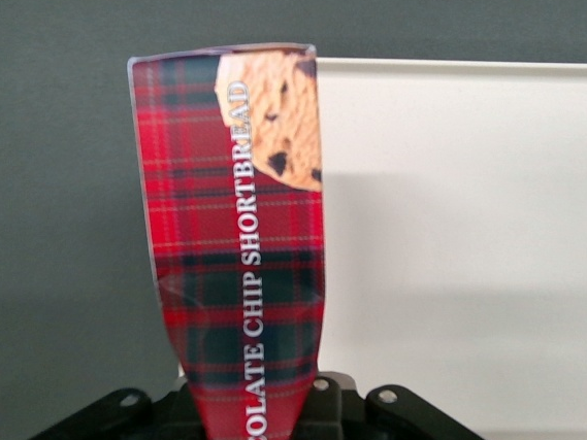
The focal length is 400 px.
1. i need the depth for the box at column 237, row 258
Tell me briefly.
Maybe 8.0 centimetres.
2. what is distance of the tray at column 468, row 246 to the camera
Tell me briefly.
Looks like 27.7 centimetres.
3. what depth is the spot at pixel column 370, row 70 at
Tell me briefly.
Estimated at 26.7 centimetres.
